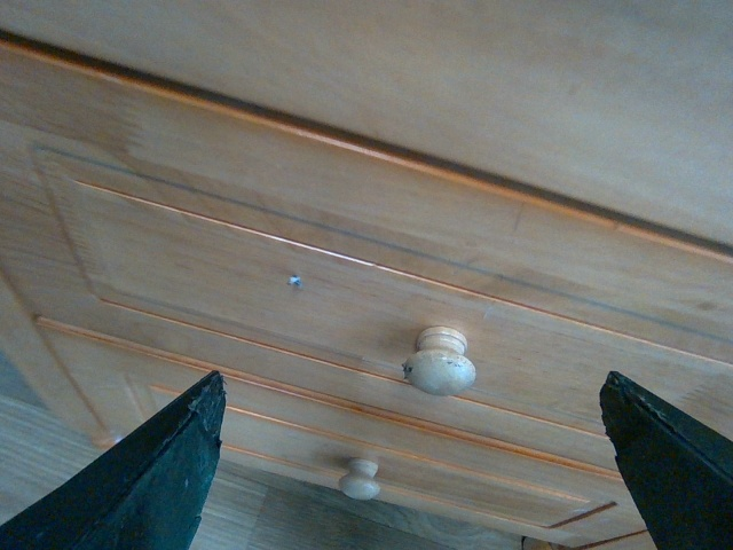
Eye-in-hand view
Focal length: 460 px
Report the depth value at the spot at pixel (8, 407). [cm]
Close to 44.8 cm.

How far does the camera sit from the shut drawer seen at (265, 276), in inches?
About 6.4 in.

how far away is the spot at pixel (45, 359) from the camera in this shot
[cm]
25.6 cm or so.

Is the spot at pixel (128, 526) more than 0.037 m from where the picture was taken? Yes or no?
yes

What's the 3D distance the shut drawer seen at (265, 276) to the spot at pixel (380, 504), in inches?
~14.7 in

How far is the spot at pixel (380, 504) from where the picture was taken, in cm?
The depth is 45.4 cm.

